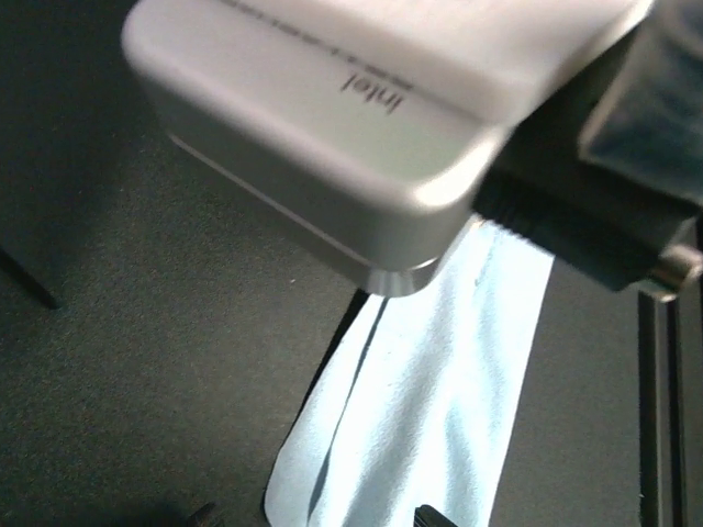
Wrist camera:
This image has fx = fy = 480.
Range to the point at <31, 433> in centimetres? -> around 9.8 centimetres
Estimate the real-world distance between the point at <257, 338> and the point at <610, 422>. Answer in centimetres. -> around 15.1 centimetres
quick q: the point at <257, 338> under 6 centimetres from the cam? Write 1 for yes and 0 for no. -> 0
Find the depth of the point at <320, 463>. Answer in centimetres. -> around 12.9 centimetres
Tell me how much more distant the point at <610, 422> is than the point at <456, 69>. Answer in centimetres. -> around 15.9 centimetres
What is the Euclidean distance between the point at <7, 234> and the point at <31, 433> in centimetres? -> around 4.5 centimetres
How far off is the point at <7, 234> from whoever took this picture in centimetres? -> around 10.4 centimetres
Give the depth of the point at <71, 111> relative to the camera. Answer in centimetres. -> around 11.8 centimetres
